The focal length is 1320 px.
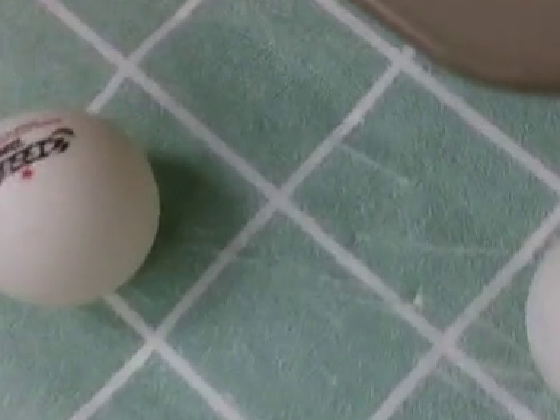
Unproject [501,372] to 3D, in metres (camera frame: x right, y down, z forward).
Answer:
(0.044, 0.032, 0.256)

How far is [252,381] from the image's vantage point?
0.887ft

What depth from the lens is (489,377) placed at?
25.7cm

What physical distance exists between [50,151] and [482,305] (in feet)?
0.293

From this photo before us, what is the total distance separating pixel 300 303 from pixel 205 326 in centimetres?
2.1

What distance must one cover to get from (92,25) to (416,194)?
0.286 ft

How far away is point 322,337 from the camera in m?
0.269

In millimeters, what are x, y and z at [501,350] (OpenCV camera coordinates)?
(44, 28, 258)

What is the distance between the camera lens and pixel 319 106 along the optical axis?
28.5cm

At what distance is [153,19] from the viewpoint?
30.3 cm

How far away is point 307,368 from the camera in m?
0.268

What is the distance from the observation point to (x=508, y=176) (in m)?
0.269

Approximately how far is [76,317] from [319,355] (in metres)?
0.055

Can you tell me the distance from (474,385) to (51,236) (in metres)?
0.087

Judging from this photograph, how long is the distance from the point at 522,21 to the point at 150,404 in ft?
0.427

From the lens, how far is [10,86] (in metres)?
0.308

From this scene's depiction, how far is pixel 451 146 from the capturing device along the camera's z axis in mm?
274

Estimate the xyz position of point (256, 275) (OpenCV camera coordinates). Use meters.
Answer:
(-0.005, 0.014, 0.277)
